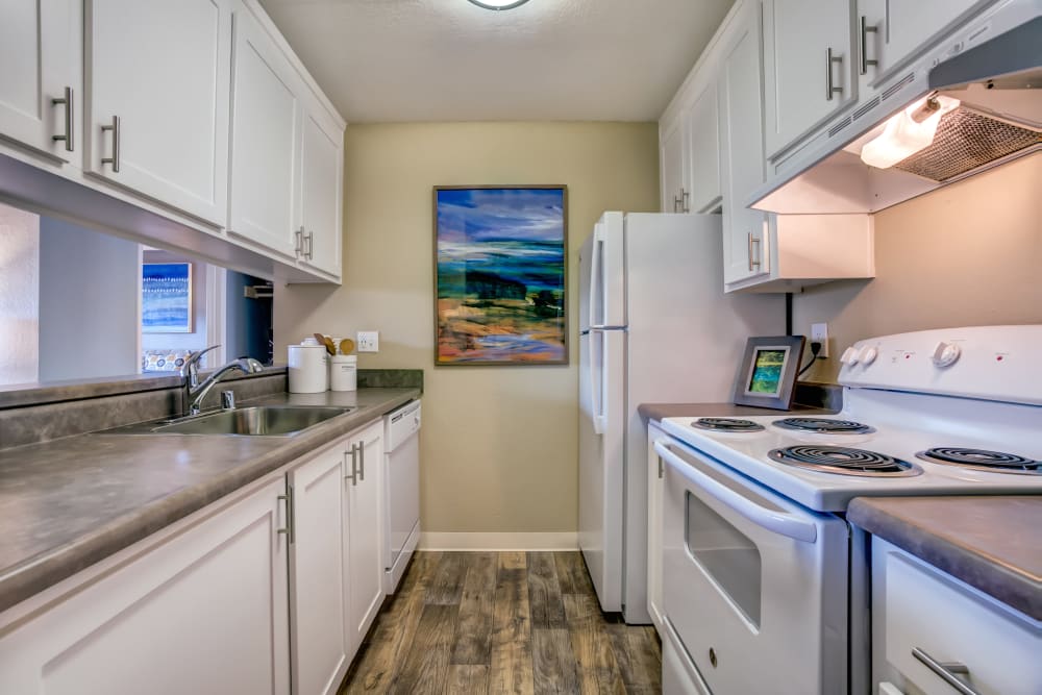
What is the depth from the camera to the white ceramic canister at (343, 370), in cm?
232.4
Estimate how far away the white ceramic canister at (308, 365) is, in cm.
218.8
